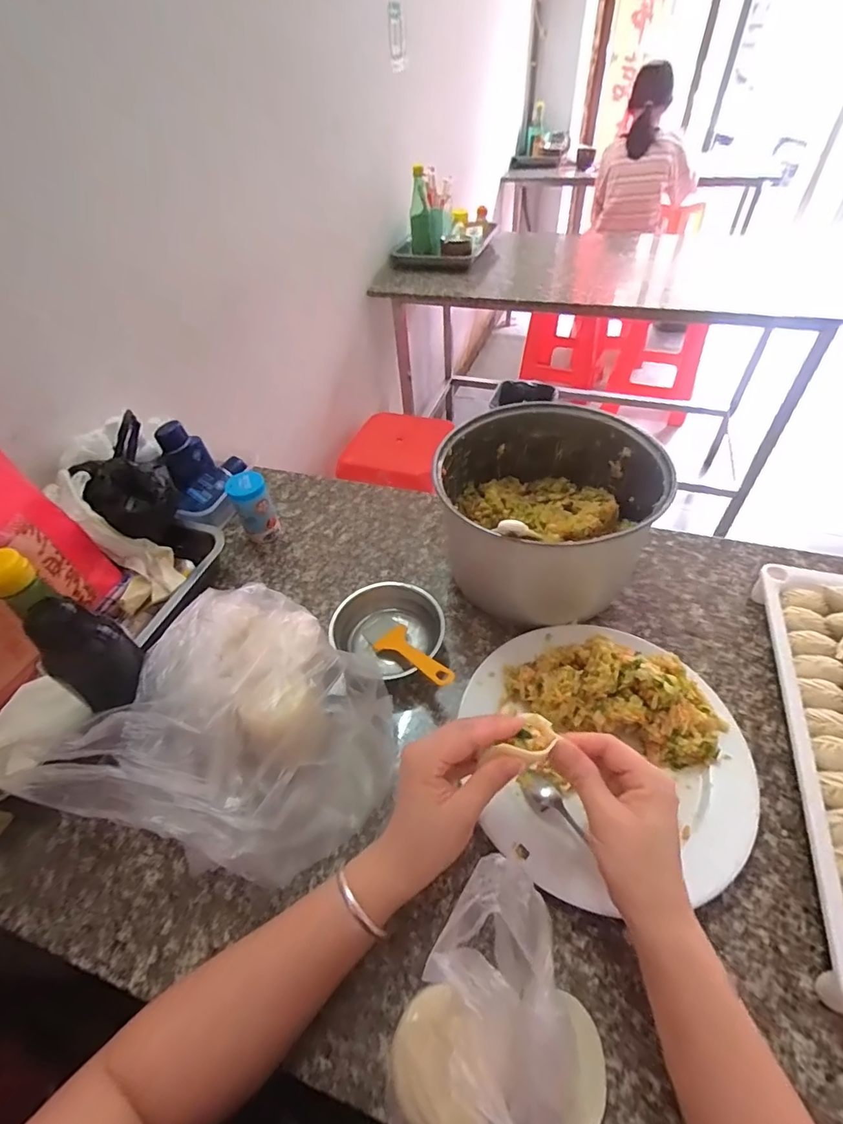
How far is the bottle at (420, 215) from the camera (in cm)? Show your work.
Edge pixels: (417, 165), (421, 255)
Actual size ≈ 25.1 cm
Apparent size = √((421 - 417)² + (255 - 165)²) = 90 px
Focal length ≈ 480 px
Depth = focal length × actual size / apparent size = 480 × 25.1 / 90 = 133.9 cm
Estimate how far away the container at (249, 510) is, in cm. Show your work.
Edge pixels: (240, 472), (267, 540)
Actual size ≈ 9.9 cm
Apparent size = √((267 - 240)² + (540 - 472)²) = 73 px
Depth = focal length × actual size / apparent size = 480 × 9.9 / 73 = 65.1 cm
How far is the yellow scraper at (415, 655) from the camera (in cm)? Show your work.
Edge pixels: (385, 633), (443, 687)
Actual size ≈ 8.2 cm
Apparent size = √((443 - 385)² + (687 - 633)²) = 79 px
Depth = focal length × actual size / apparent size = 480 × 8.2 / 79 = 49.8 cm
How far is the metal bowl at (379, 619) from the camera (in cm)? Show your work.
Edge pixels: (328, 631), (445, 631)
Actual size ≈ 12.9 cm
Apparent size = 445 - 328 = 117 px
Depth = focal length × actual size / apparent size = 480 × 12.9 / 117 = 52.9 cm
